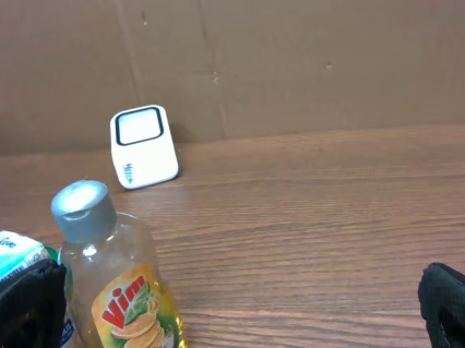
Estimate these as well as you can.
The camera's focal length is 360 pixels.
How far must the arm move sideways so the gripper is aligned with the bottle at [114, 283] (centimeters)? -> 8.1 cm to the left, more or less.
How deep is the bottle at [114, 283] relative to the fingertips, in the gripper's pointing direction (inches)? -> 3.3 in from the fingertips.
